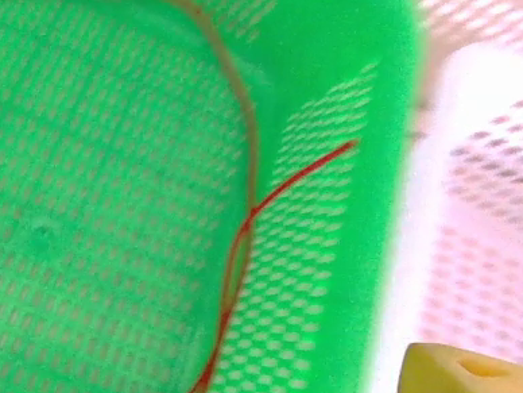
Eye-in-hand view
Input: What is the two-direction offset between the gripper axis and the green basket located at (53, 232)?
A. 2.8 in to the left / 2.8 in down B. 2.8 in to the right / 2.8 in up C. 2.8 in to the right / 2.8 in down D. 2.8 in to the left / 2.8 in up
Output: A. 2.8 in to the left / 2.8 in down
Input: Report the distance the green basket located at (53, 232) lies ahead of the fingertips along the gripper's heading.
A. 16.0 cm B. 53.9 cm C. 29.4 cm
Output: A. 16.0 cm
